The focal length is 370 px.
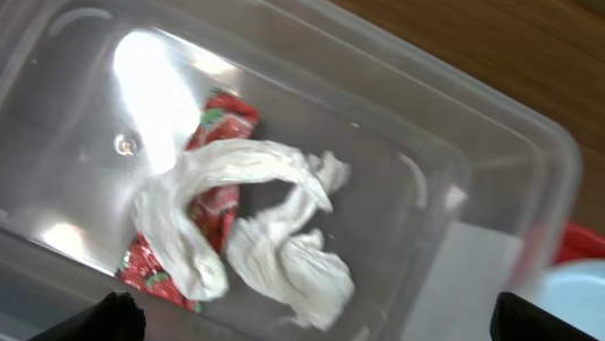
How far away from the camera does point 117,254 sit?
0.23 m

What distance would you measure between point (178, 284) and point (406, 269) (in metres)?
0.15

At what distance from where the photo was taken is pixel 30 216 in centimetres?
23.4

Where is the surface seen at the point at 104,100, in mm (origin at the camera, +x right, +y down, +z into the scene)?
(-127, -45, 240)

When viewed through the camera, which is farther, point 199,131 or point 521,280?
point 199,131

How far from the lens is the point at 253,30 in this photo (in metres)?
0.24

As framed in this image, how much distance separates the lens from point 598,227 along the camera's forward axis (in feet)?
0.85

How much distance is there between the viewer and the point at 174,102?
0.24 metres

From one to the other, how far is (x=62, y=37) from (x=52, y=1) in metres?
0.02

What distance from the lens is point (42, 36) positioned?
0.771 feet

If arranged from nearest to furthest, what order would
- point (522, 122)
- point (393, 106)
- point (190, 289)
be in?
point (522, 122) → point (190, 289) → point (393, 106)

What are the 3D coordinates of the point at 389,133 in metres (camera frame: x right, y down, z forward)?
(0.060, -0.025, 0.249)

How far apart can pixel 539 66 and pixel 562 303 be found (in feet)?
0.57

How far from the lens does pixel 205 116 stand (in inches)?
9.11

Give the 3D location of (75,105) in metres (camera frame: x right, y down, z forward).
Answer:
(-0.144, -0.041, 0.238)

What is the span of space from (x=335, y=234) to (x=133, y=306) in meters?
0.16

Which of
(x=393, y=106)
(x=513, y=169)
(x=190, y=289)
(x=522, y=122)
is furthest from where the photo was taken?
(x=393, y=106)

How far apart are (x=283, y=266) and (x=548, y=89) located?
0.758 ft

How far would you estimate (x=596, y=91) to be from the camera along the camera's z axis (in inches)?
10.46

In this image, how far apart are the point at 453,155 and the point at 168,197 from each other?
18.5 centimetres

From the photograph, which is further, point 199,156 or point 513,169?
point 199,156

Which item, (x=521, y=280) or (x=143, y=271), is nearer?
(x=521, y=280)

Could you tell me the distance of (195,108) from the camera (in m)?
0.24
